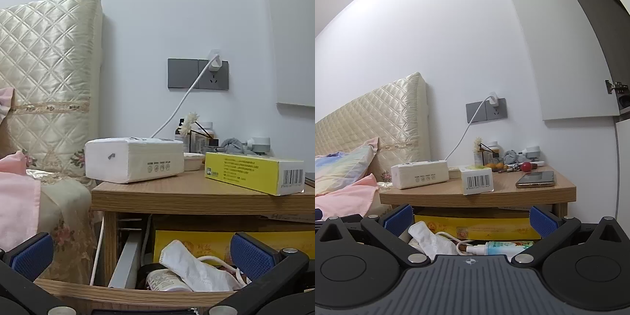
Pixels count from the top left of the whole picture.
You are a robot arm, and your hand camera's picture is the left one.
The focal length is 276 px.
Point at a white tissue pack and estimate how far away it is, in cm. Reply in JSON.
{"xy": [133, 160], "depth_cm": 34.6}
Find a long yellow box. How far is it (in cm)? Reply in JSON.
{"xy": [253, 171], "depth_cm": 31.6}
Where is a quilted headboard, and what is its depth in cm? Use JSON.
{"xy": [0, 67], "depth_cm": 61.5}
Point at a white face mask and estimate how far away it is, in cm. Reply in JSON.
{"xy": [191, 264], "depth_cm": 30.3}
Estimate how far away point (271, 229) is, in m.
0.346
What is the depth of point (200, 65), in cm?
70.7
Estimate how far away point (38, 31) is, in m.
0.614
